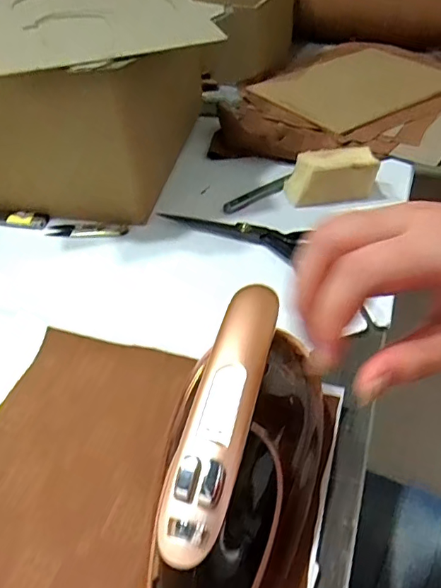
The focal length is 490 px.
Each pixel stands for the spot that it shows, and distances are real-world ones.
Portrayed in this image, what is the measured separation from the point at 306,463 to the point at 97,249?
1.124 ft

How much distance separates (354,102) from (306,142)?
485 millimetres

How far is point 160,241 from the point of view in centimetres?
58.9

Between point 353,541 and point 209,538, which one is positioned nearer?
point 209,538

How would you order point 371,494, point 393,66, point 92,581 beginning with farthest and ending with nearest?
point 393,66 > point 371,494 > point 92,581

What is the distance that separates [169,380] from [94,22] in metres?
0.403

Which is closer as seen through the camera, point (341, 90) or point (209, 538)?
point (209, 538)

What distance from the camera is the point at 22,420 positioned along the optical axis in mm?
435

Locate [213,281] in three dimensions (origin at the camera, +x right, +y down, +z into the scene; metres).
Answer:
(-0.008, -0.014, 0.562)

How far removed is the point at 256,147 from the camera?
0.718 m

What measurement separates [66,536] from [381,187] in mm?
543

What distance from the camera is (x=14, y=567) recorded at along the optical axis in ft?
1.161

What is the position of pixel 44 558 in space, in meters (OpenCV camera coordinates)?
(-0.122, 0.185, 0.357)

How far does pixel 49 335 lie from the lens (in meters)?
0.480

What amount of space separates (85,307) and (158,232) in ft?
0.417

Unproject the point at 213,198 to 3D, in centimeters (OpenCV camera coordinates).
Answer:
(-0.9, -13.7, 70.6)

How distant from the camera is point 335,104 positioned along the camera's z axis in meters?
1.122

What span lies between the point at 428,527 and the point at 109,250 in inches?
17.35

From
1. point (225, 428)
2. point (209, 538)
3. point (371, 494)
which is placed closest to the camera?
point (209, 538)

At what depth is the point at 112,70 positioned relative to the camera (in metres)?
0.462

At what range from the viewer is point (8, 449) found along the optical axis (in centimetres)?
41.9

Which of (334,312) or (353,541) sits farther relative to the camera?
(353,541)

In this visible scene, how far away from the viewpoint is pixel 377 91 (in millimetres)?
1034
